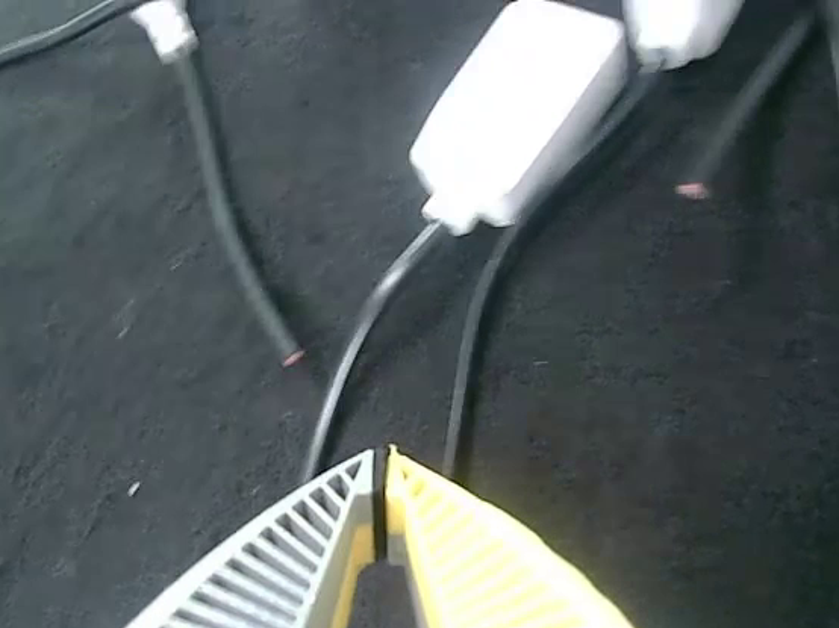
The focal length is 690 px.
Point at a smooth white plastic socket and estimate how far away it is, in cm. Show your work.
Position in the image: (506, 129)
Edges: (456, 75), (576, 155)
Apparent span = sqrt((576 - 456)**2 + (155 - 75)**2) = 144 px
True span ~ 3.4 cm
Depth = focal length * true span / apparent span = 690 * 3.4 / 144 = 16.3 cm
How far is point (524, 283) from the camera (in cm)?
16.5
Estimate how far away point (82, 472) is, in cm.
19.1
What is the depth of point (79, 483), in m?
0.191
